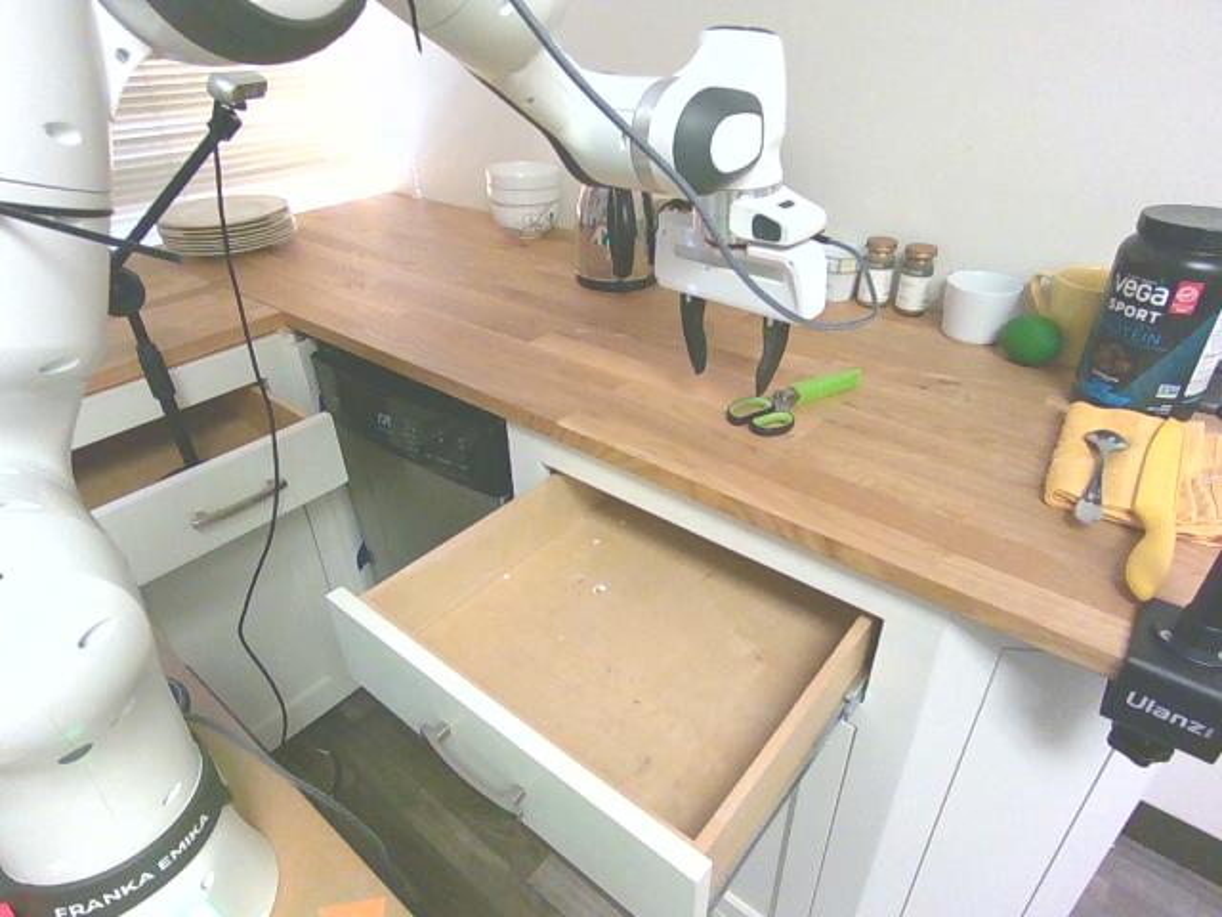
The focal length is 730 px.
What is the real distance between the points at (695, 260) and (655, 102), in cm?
20.3
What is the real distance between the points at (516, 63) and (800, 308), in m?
0.351
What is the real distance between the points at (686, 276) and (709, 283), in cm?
3.1
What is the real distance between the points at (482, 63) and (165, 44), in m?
0.196
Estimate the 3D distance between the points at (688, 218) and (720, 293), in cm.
8.7
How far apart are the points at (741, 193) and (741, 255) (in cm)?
6.7
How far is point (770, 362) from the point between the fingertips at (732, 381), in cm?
6.9
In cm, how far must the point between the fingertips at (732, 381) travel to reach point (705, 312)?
8.3
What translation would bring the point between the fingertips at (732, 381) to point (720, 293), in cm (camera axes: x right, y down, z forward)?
-2.3, -8.5, -6.6
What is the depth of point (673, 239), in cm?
78.0
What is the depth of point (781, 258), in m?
0.688
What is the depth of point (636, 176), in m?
0.632
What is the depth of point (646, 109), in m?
0.595
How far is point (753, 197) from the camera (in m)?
0.679
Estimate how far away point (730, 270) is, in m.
0.743
